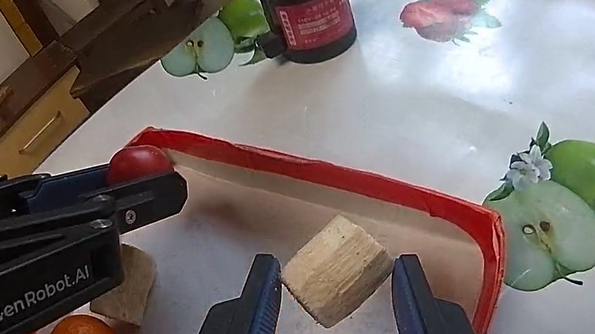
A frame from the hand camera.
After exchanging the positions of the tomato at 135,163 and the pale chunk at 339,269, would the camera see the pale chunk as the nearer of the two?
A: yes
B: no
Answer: B
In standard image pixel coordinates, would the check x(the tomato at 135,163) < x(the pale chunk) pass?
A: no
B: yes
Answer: B
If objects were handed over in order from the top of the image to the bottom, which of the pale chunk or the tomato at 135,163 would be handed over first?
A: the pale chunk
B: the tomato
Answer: B
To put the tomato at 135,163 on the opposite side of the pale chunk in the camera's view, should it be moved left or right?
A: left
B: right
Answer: B
